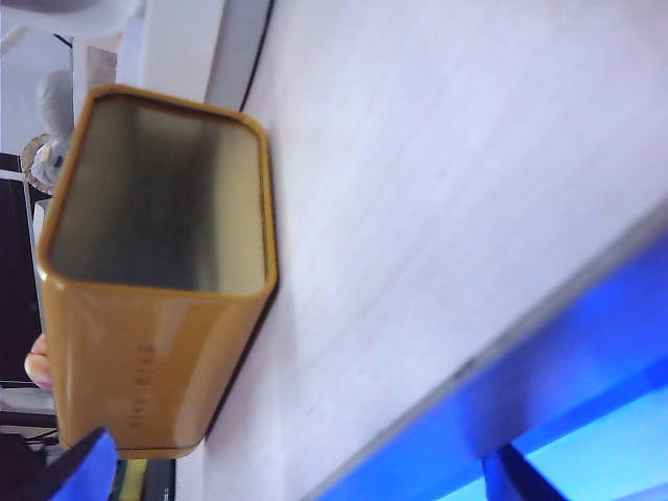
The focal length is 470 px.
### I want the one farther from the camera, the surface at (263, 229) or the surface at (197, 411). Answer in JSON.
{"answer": "surface at (197, 411)"}

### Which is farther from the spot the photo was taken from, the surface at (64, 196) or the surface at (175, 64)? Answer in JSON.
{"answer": "surface at (175, 64)"}

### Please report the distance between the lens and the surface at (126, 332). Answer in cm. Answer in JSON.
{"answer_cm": 13}

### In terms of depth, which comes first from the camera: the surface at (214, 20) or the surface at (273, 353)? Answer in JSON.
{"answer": "surface at (273, 353)"}

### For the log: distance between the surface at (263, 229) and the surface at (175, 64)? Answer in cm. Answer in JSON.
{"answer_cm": 11}

